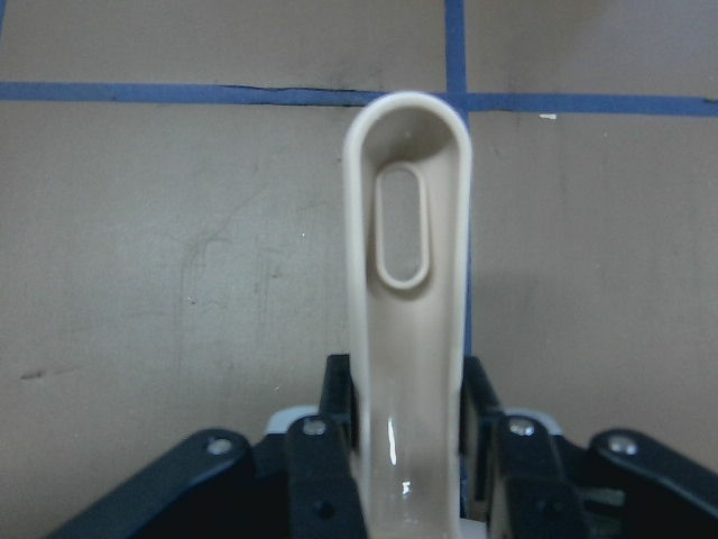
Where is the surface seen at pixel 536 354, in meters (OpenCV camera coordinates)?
(0.080, 0.040, 0.240)

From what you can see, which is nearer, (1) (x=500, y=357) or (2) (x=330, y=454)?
(2) (x=330, y=454)

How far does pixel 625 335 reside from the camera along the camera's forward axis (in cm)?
24.3

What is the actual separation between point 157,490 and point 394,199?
0.604 ft

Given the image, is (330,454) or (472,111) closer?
(330,454)

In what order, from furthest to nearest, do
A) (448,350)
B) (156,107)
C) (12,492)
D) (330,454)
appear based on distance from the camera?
(156,107), (12,492), (448,350), (330,454)

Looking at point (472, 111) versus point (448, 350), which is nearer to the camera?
point (448, 350)

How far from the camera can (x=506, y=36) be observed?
10.82 inches

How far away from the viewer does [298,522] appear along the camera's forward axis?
78 millimetres

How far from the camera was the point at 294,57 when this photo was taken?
275 mm

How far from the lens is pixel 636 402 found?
0.776 feet

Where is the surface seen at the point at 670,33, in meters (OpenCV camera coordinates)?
(0.163, -0.125, 0.275)

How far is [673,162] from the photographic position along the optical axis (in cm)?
26.0

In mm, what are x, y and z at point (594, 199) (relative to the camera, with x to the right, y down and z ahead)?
(114, -34, 256)

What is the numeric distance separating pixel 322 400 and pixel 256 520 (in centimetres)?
3.2

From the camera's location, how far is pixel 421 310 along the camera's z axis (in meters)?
0.158

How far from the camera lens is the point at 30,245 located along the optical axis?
0.252 m

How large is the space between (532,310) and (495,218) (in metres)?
0.048

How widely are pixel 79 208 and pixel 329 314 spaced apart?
13.5 cm

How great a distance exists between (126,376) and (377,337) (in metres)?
0.143

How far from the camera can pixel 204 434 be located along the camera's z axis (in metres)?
0.104

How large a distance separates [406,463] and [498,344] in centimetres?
9.9

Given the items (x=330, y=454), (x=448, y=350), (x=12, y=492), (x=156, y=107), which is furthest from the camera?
(x=156, y=107)
